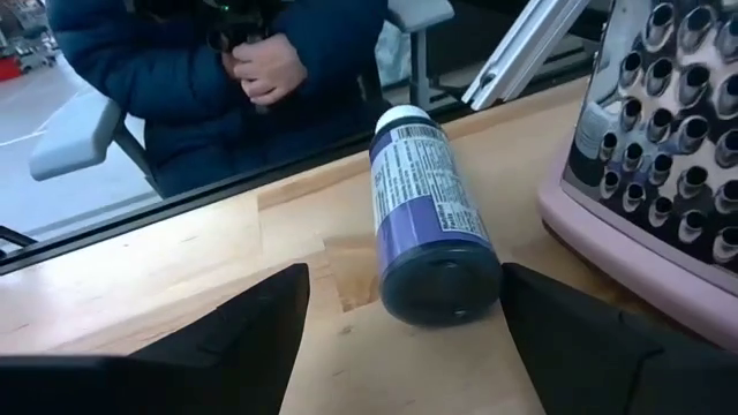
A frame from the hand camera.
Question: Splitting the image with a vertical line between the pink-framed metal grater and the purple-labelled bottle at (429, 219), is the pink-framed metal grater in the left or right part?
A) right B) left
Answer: A) right

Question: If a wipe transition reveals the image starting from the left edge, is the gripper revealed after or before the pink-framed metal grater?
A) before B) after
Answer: A) before

